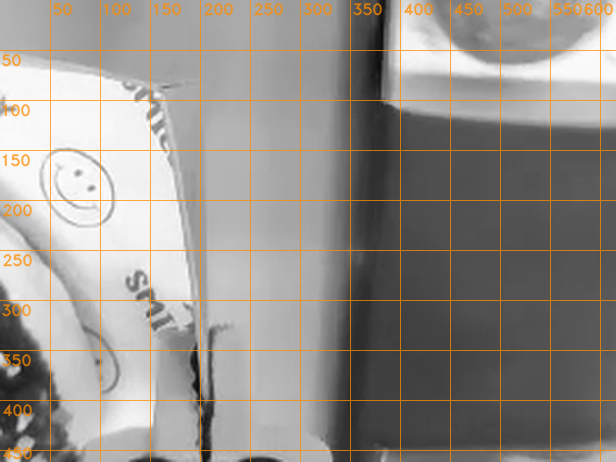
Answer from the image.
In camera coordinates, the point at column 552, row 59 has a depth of 35.3 cm.
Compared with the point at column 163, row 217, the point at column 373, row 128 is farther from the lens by 23.1 cm.
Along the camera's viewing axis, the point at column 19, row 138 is 14.9 cm out.
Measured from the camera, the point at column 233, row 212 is 40.7 cm away.
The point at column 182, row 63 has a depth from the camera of 37.9 cm.
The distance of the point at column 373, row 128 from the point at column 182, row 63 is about 9.2 cm.
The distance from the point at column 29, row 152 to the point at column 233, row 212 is 25.8 cm.
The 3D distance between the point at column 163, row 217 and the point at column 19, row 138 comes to 3.1 cm.
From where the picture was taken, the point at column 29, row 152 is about 15.0 cm away.
